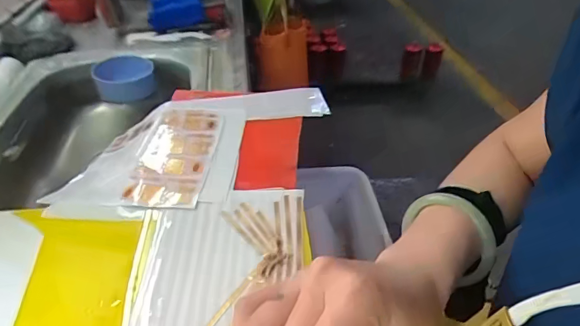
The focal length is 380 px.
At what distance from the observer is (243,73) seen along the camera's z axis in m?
0.714

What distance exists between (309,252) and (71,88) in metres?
0.543

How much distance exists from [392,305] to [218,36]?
31.55 inches

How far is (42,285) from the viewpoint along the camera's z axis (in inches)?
14.96

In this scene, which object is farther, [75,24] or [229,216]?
[75,24]

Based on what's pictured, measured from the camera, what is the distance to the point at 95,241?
412 millimetres

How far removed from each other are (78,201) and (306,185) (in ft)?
2.464

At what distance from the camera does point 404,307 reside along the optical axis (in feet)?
0.671

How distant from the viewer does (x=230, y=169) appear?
0.638 m

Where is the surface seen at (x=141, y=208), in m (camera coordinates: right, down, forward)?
(-0.173, 0.053, 0.447)

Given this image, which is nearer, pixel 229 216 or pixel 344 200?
pixel 229 216

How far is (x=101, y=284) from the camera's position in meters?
0.376

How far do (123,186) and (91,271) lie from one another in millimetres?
122

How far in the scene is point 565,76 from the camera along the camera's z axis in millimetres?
258

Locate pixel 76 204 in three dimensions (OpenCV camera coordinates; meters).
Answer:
(-0.259, 0.050, 0.465)

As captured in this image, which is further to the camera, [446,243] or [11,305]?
[11,305]

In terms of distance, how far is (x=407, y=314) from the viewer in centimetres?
20.5

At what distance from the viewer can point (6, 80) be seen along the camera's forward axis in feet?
2.186

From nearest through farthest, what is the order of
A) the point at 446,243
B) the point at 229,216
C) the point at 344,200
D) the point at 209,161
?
the point at 446,243 → the point at 229,216 → the point at 209,161 → the point at 344,200

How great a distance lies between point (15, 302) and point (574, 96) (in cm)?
49.5

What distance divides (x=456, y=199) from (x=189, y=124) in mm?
403

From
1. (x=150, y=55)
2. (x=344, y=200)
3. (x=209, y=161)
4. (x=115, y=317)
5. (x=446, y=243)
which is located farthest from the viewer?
(x=344, y=200)

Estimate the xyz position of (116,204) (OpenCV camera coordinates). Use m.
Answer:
(-0.206, 0.050, 0.456)
